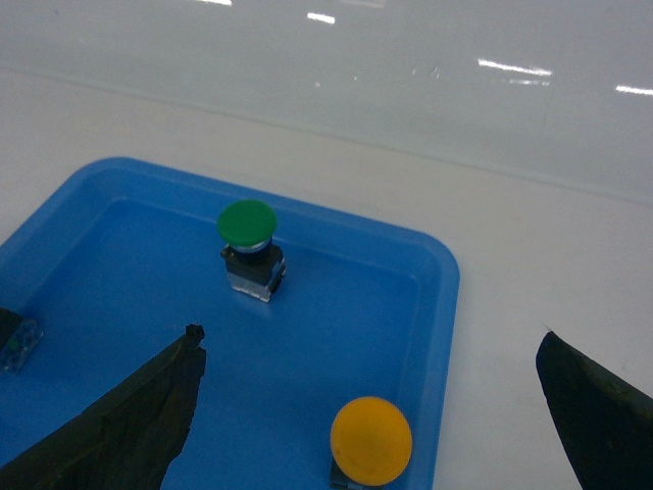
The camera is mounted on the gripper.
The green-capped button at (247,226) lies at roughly 10.7 in from the camera.
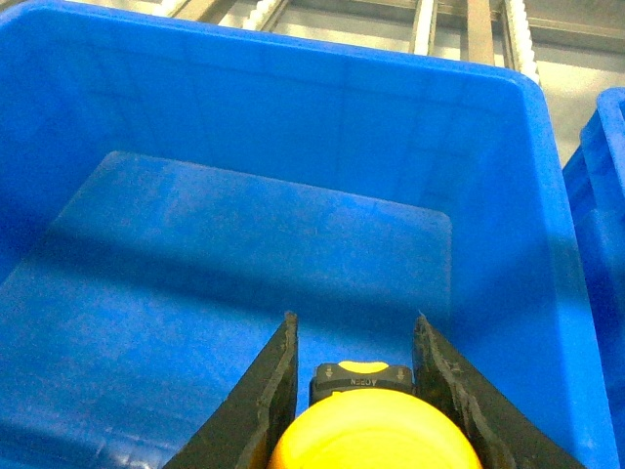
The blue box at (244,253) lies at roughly 15.4 in from the camera.
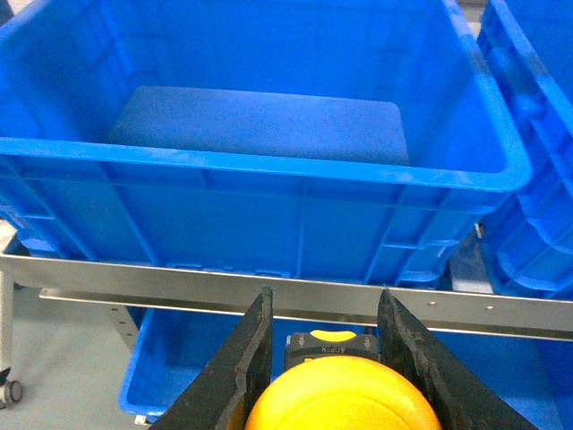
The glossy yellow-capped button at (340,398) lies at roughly 2.5 in from the camera.
